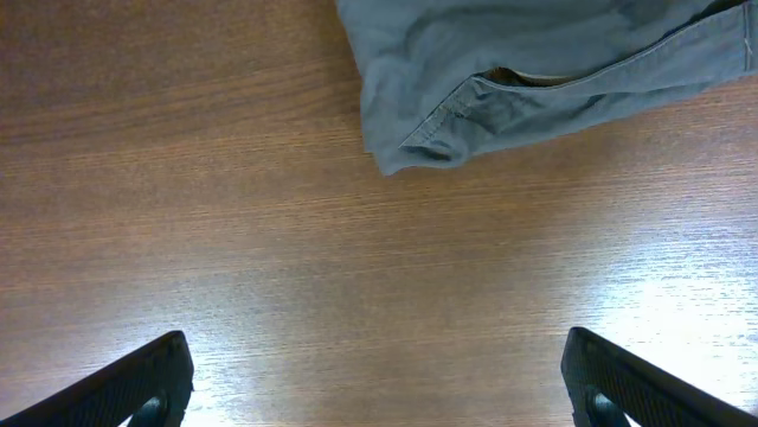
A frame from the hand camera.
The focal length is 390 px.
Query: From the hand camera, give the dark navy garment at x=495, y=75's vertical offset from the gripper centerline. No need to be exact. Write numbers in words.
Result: five centimetres up
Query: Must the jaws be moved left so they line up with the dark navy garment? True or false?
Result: false
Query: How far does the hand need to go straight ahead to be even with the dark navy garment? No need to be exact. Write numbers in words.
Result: fourteen centimetres
